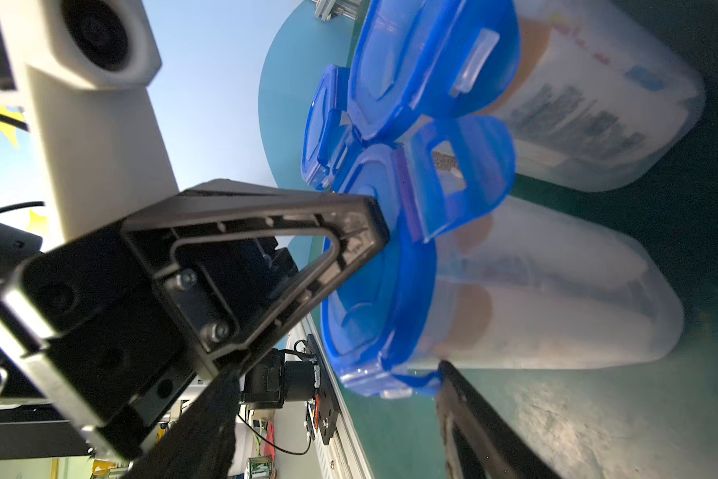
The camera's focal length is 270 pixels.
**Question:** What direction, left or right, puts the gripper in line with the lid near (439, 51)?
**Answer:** right

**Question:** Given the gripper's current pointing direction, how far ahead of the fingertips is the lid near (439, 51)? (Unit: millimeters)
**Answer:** 33 millimetres

